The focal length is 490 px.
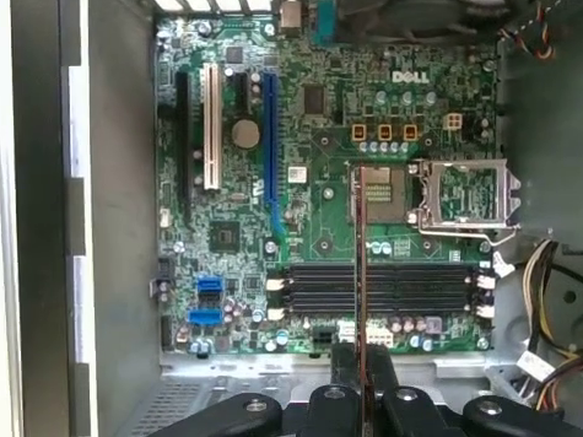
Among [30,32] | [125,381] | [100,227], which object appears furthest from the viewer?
[125,381]

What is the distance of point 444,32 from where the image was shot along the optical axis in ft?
0.882

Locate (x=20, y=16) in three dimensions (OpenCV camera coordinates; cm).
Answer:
(-10.6, -7.9, 19.5)

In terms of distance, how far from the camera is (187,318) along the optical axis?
36.0 cm

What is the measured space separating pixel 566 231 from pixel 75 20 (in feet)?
0.862

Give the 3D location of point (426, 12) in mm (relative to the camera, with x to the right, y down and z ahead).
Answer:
(69, -105, 239)

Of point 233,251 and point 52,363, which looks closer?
point 52,363

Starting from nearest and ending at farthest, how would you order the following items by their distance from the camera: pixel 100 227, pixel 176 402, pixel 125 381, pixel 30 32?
pixel 30 32, pixel 100 227, pixel 125 381, pixel 176 402

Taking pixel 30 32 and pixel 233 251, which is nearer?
pixel 30 32

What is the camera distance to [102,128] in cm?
27.4

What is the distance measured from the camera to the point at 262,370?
37.3cm

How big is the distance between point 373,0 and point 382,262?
0.187 m

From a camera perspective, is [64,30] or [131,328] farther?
[131,328]

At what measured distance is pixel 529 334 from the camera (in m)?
0.361

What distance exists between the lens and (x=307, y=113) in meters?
0.344

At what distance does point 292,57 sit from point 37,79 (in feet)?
0.616

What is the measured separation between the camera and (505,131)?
0.345 metres

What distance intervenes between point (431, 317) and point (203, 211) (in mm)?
182

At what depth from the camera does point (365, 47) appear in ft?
1.126

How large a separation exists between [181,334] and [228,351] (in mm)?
37

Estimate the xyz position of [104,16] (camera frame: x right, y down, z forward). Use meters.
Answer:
(-0.104, -0.113, 0.275)

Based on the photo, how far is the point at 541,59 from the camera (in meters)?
0.285

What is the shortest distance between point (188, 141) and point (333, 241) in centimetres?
12.4
